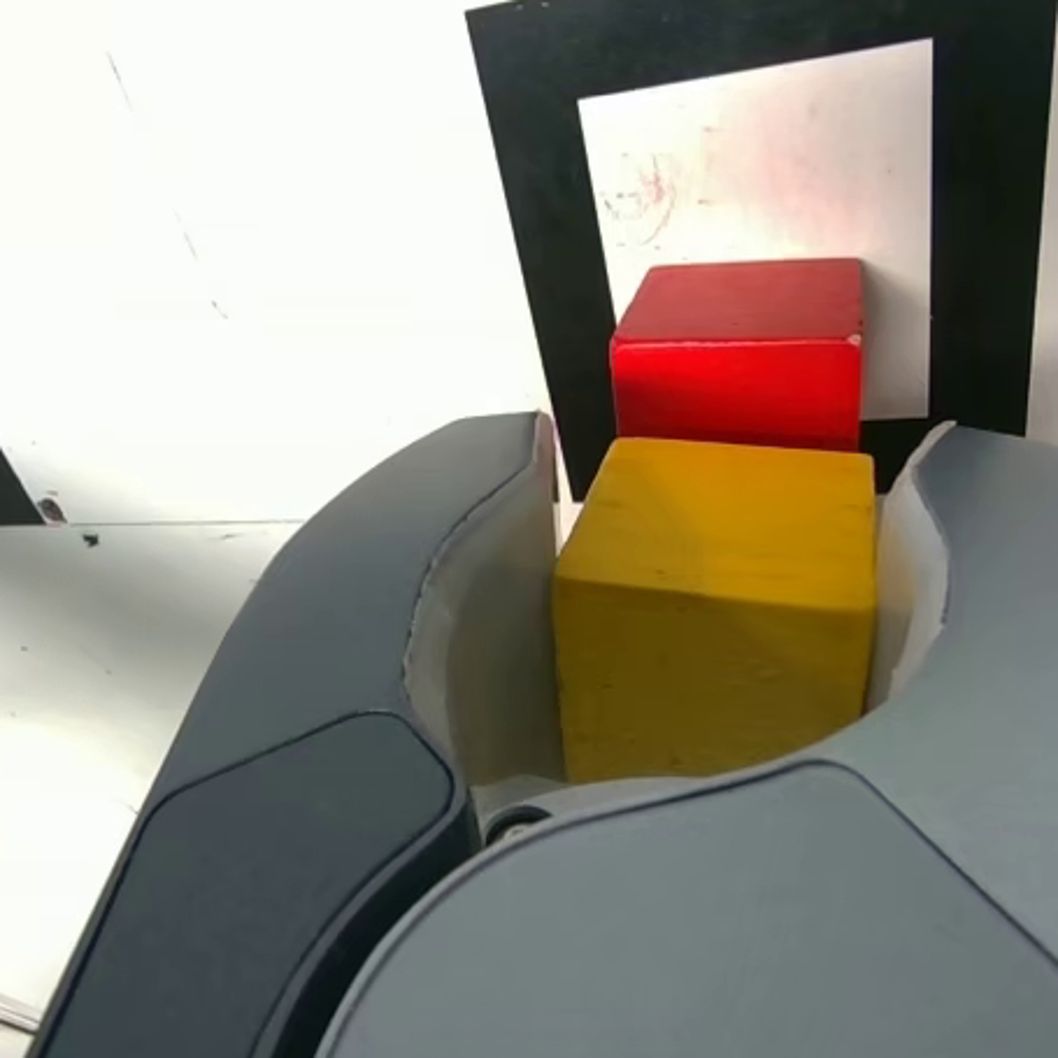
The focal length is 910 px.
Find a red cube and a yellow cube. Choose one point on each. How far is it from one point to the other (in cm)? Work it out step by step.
Red cube: pixel (745, 347), depth: about 14.2 cm
Yellow cube: pixel (717, 598), depth: about 11.0 cm
Gap across the image: about 3.7 cm
Depth gap = 14.2 - 11.0 = 3.2 cm
Distance = sqrt(gap across the image^2 + depth gap^2) = sqrt(3.7^2 + 3.2^2) = 4.9 cm
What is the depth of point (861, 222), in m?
0.17
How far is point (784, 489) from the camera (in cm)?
12.7
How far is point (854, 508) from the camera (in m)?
0.12
